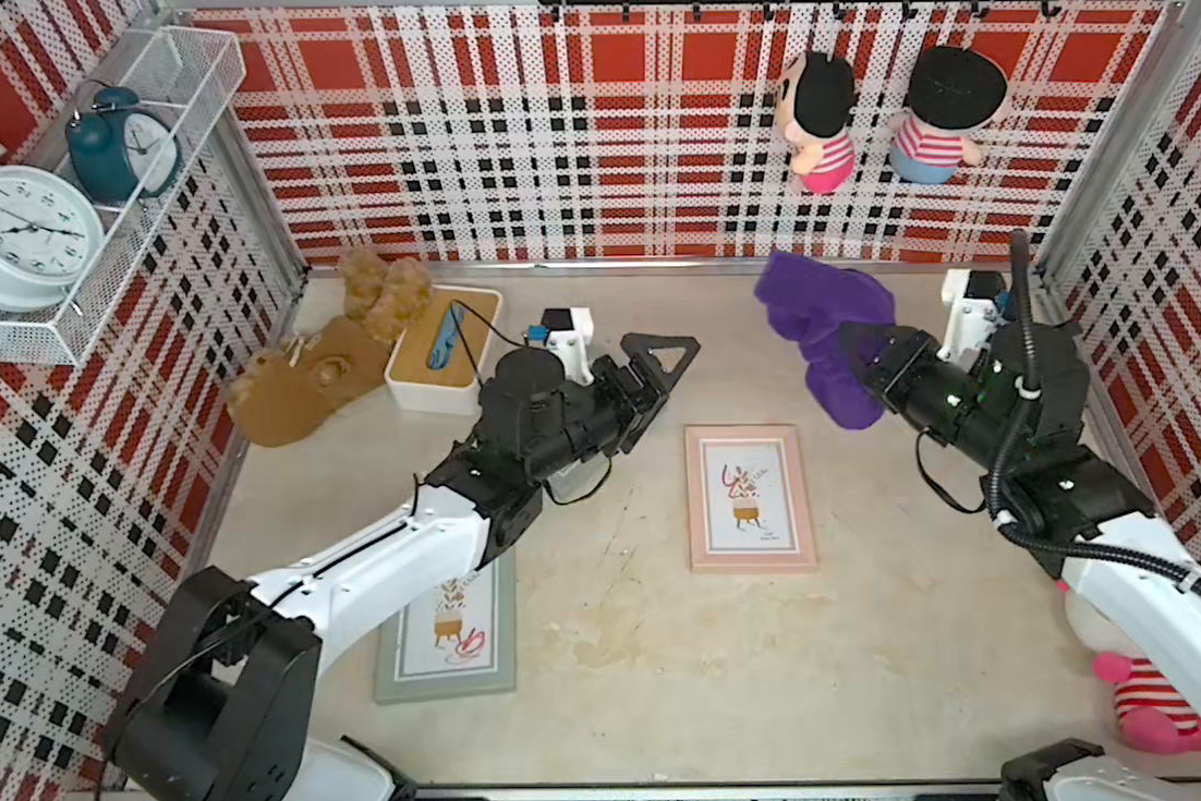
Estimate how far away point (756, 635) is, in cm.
88.2
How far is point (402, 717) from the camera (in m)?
0.84
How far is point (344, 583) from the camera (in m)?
0.50
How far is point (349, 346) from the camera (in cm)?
105.4
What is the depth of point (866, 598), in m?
0.91
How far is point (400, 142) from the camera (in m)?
1.11
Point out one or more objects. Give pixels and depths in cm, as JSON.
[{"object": "doll blue pants", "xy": [908, 168], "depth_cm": 102.5}, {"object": "brown plush toy", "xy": [294, 387], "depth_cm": 98.2}, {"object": "doll pink striped shirt", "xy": [814, 90], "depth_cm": 96.9}]
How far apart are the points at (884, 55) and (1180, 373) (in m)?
0.54
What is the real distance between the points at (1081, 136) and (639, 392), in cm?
79.7
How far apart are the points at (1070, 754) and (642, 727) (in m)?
0.39
